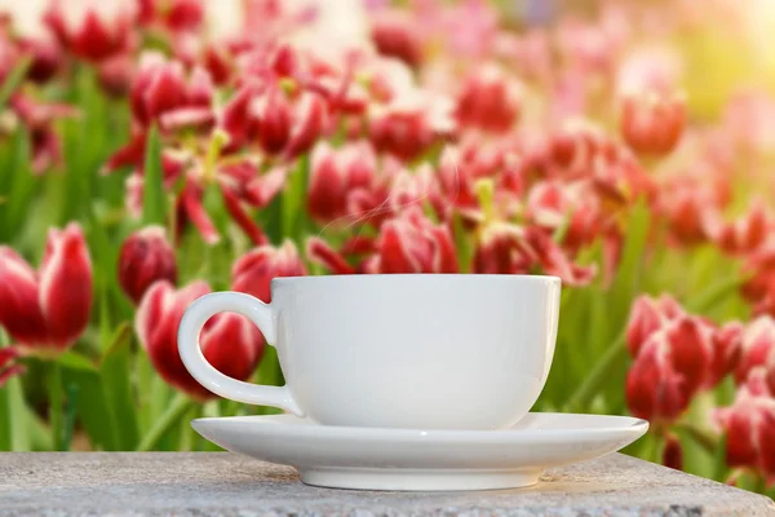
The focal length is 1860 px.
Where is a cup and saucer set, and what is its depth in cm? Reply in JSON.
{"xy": [403, 383], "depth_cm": 60.1}
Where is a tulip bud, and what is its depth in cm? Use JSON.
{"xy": [213, 339], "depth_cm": 77.4}
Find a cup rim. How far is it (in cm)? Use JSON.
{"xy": [421, 275], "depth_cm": 59.9}
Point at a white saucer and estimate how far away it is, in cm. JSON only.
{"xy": [424, 451], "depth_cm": 56.8}
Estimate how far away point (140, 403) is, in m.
0.878
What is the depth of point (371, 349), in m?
0.601
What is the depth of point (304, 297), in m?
0.614
